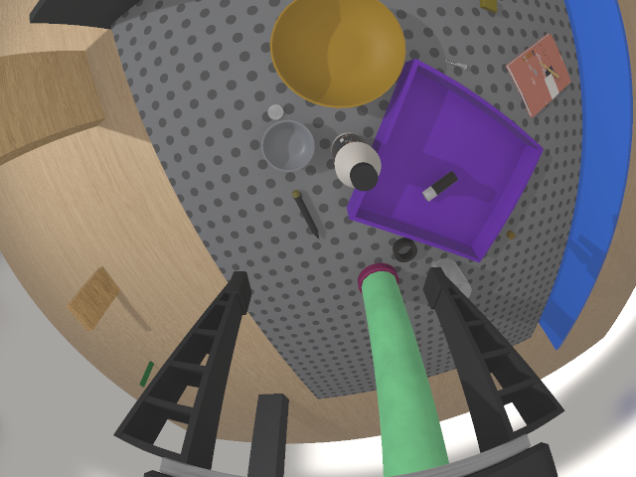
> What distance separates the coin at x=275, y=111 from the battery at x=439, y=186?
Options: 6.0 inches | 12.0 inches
12.0 inches
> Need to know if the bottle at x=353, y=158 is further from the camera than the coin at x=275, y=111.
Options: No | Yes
No
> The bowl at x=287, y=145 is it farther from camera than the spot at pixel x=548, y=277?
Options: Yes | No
No
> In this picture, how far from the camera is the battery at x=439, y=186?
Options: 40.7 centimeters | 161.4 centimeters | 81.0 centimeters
40.7 centimeters
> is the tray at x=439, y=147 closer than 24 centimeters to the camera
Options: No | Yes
No
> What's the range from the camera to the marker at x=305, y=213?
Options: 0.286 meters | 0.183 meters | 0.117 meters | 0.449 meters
0.449 meters
